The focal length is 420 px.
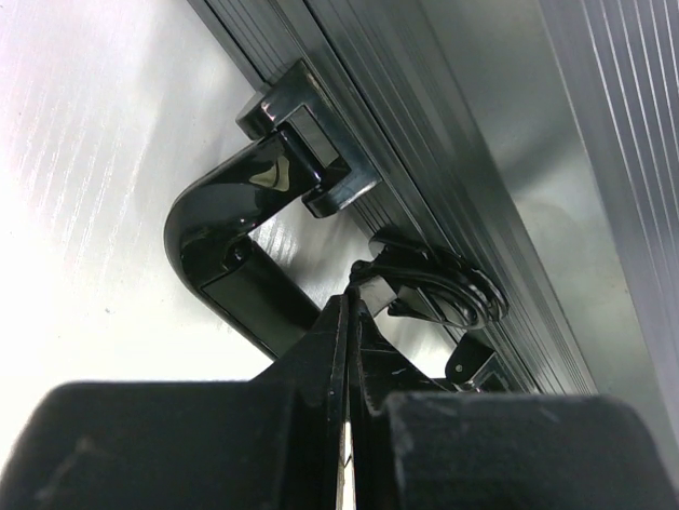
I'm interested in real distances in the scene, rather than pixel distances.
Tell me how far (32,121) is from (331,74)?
0.261ft

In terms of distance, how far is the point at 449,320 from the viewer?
0.14 meters

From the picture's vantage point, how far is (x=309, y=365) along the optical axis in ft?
0.28

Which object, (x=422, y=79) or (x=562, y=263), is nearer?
(x=422, y=79)

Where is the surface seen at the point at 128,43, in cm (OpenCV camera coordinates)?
(-5.9, -5.9, 11.8)

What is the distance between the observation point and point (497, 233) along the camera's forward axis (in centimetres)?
11.8

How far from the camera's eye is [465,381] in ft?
0.54

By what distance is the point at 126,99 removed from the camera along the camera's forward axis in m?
0.12

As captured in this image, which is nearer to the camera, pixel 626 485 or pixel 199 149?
pixel 626 485

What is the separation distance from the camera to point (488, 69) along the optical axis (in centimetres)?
9.2

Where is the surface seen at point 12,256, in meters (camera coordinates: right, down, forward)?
(-0.089, 0.000, 0.115)

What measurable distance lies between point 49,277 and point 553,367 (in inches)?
6.63

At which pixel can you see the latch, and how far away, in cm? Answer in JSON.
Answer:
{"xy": [436, 294], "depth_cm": 13.6}

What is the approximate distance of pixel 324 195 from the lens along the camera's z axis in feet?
0.39

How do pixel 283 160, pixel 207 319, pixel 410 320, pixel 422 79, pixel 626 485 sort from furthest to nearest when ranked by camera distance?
pixel 410 320 → pixel 207 319 → pixel 283 160 → pixel 422 79 → pixel 626 485

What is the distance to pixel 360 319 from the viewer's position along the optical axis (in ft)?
0.39

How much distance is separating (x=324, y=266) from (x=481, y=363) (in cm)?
7.3

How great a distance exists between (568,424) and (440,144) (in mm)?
84
